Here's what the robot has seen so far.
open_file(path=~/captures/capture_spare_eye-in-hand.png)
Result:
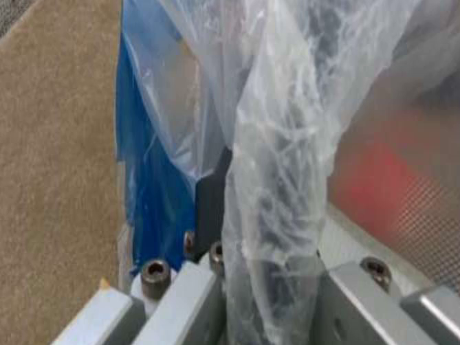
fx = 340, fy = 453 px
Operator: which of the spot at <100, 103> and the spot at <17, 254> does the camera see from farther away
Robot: The spot at <100, 103>.
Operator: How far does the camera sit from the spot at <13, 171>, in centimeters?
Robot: 37.3 centimetres.
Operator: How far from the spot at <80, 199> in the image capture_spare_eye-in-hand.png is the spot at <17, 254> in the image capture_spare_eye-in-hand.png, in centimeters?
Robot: 8.0 centimetres.
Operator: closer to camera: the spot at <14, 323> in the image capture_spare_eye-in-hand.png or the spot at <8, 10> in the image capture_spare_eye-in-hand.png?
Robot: The spot at <14, 323> in the image capture_spare_eye-in-hand.png.
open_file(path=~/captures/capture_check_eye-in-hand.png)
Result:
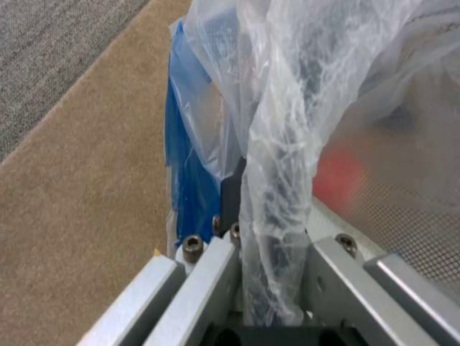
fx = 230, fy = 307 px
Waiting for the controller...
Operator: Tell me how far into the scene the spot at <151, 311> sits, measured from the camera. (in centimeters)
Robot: 7.1 centimetres.
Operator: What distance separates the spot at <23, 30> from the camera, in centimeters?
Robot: 44.1 centimetres.
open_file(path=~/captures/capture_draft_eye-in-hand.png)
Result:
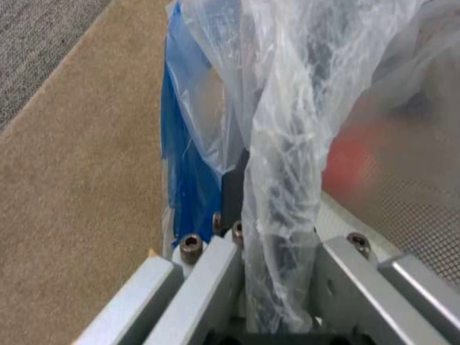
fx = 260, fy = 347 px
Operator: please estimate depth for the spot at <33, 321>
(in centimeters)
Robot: 34.3 centimetres.
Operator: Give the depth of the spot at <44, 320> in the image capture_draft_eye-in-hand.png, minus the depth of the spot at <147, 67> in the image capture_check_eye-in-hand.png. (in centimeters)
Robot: -14.5 centimetres.
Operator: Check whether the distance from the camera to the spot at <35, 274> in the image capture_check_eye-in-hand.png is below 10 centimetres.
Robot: No.
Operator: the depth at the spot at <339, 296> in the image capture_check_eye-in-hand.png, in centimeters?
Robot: 7.7 centimetres.
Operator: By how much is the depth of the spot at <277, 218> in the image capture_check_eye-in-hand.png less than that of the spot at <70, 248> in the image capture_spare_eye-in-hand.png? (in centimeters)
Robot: 28.4 centimetres.
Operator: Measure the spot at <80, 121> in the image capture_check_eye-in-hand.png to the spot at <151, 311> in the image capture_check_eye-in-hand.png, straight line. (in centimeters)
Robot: 44.0 centimetres.
